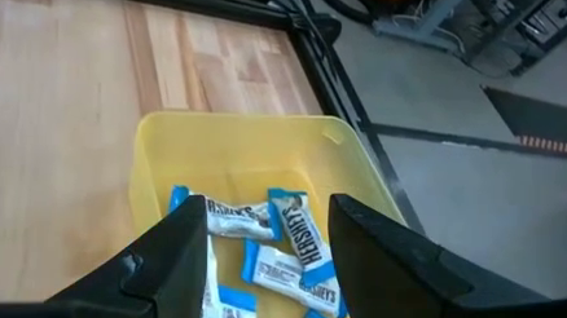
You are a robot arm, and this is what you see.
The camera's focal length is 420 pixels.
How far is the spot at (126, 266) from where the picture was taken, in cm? about 6.5 cm
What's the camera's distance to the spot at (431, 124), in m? about 2.347 m
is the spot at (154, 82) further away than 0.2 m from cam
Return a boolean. true
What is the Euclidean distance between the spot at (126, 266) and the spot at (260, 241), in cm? about 26.7 cm
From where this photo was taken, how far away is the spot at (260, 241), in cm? about 32.7 cm
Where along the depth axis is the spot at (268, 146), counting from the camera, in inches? about 13.9 in
